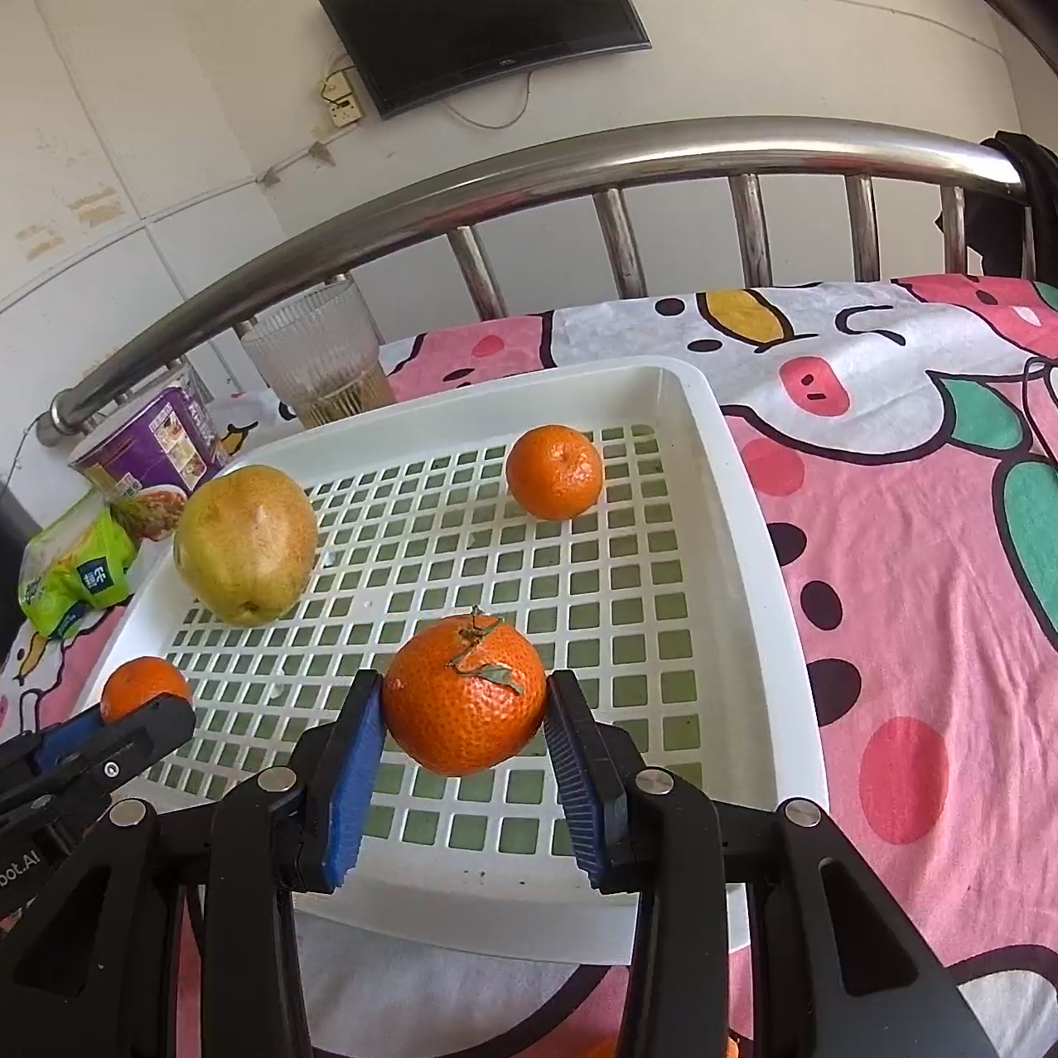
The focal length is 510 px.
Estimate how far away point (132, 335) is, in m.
0.89
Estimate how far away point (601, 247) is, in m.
1.21
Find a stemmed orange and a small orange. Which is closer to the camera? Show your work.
Stemmed orange: at (464, 705), depth ≈ 9.9 cm
Small orange: at (555, 471), depth ≈ 19.0 cm
Depths: 9.9 < 19.0
Closer to the camera: stemmed orange
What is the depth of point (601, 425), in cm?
24.9
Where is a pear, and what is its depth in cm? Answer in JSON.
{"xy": [246, 556], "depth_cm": 20.0}
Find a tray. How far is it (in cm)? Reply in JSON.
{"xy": [747, 498], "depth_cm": 15.3}
